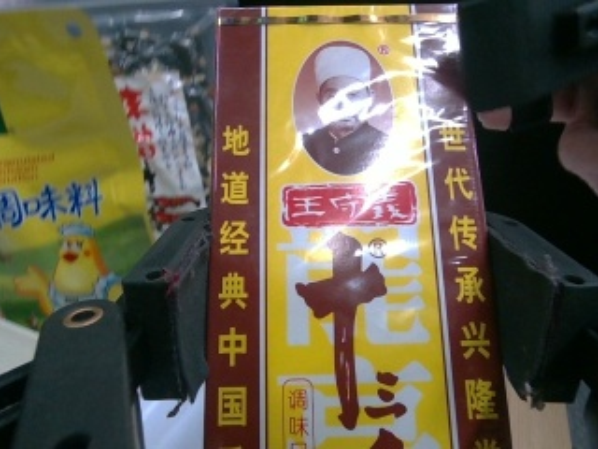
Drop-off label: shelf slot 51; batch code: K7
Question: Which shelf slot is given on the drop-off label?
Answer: The drop-off label gives shelf slot 51.

Question: Report the depth value at the spot at pixel <455, 57>. I need it in m.
Answer: Roughly 0.087 m from the viewpoint.

Question: Which sits closer to the camera, the spot at pixel <189, 199> or the box at <341, 232>, in this frame?
Answer: The box at <341, 232> is nearer the lens.

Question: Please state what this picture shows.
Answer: The picture shows a yellow and dark red package with Chinese lettering and a portrait of a person in a white hat, positioned between black gripper parts.

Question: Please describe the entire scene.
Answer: A yellow and dark red package bearing Chinese characters and an oval portrait stands upright in the centre, with black gripper parts on both sides. Behind it on the left are a yellow packet decorated with a cartoon chicken and another packet with a white and red label. Part of a hand is visible at the upper right.

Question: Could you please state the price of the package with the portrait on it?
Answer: The photo cannot tell its price.

Question: Could you check if the spot at pixel <305, 421> is closer to the camera than 0.13 m?
Answer: yes

